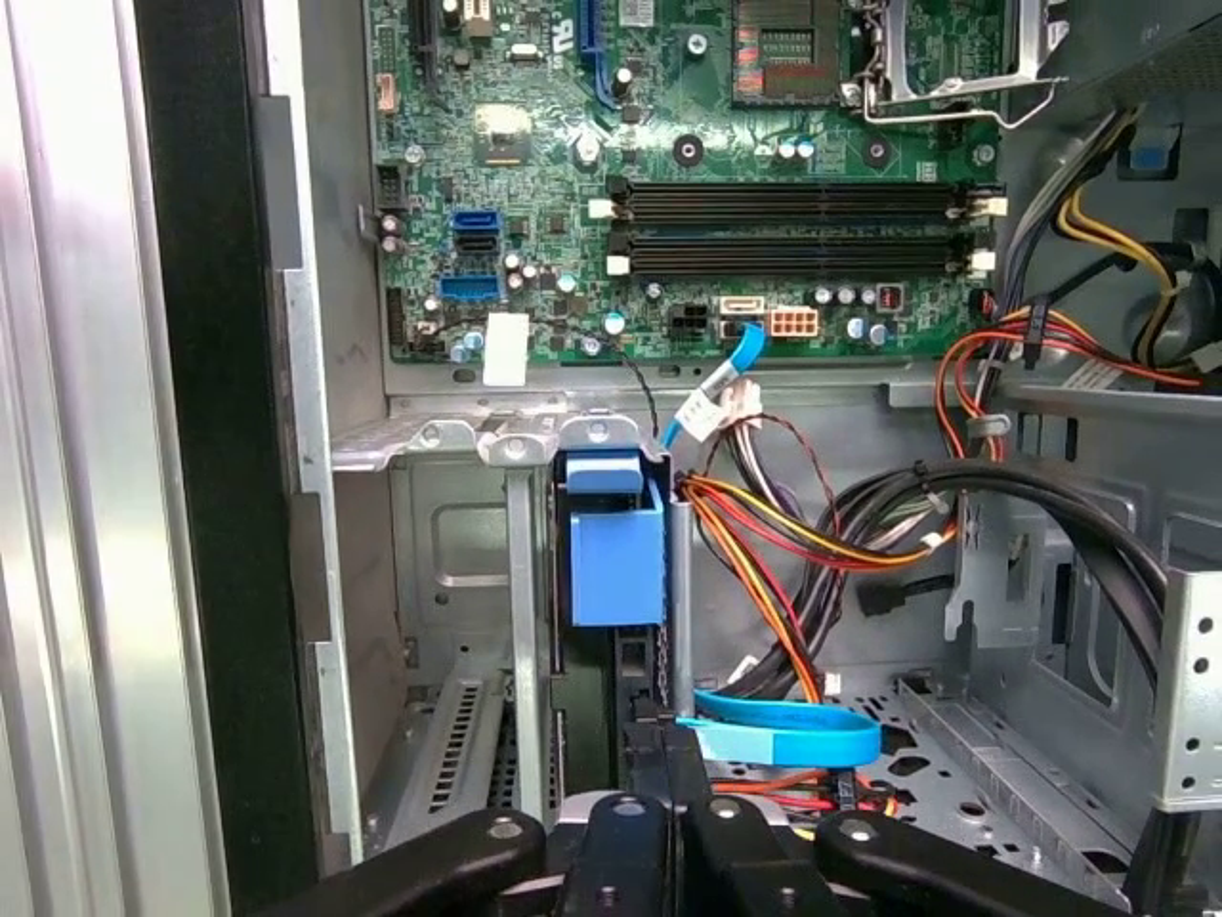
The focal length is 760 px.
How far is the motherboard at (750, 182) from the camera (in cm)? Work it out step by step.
True size ≈ 23.9 cm
Opposite edges: (375, 182), (993, 182)
Size in the image = 993 - 375 = 618 px
Depth = focal length · true size / size in the image = 760 · 23.9 / 618 = 29.4 cm
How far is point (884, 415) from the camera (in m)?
0.328
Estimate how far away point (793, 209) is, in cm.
29.6
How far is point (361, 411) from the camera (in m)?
0.274
